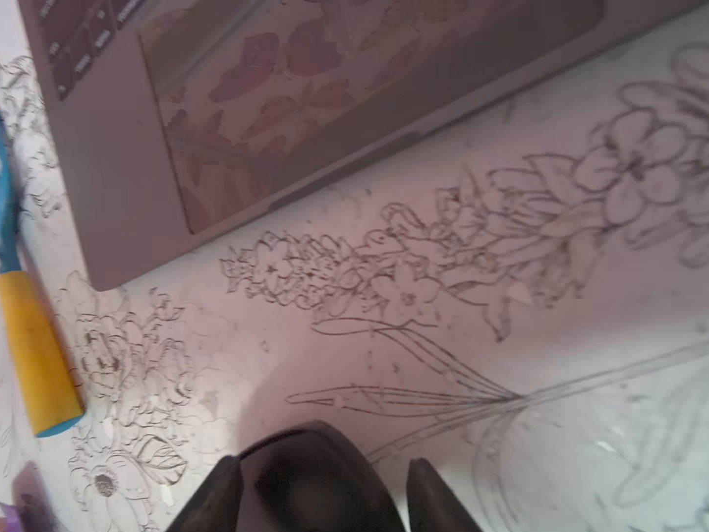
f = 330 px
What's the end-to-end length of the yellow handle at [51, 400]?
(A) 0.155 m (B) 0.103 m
B
